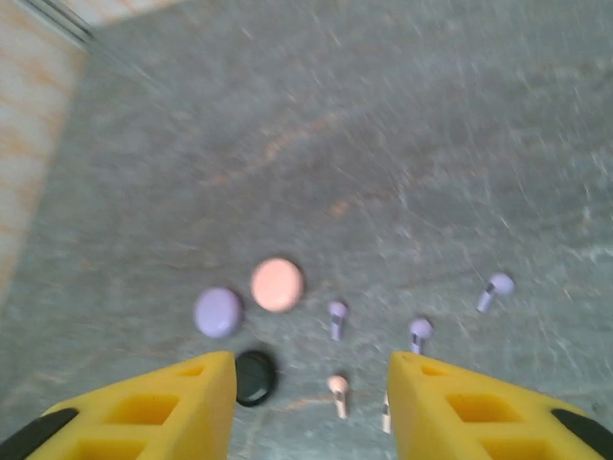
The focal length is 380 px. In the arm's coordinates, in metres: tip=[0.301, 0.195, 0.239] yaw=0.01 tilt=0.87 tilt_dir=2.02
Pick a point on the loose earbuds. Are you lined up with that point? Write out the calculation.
Loose earbuds: pixel (420, 330)
Spot straight below the gripper: (443, 353)
Offset right in the picture: about -0.015 m
Offset up in the picture: about 0.017 m
Picture right, in the arm's axes = (cos(yaw), sin(yaw)) = (cos(0.01), sin(0.01)) = (1.000, 0.010)
Picture up, in the arm's axes = (-sin(yaw), cos(yaw)) = (-0.010, 1.000)
Move = offset right * picture right + offset up * picture up = -0.015 * (1.000, 0.010) + 0.017 * (-0.010, 1.000) = (-0.015, 0.017) m
Goal = tip + move = (0.301, 0.195) + (-0.015, 0.017) = (0.286, 0.212) m
Length of the move = sqrt((-0.015)^2 + 0.017^2) = 0.023 m
Lined up (within 0.02 m)? 0.023 >= 0.02, so no
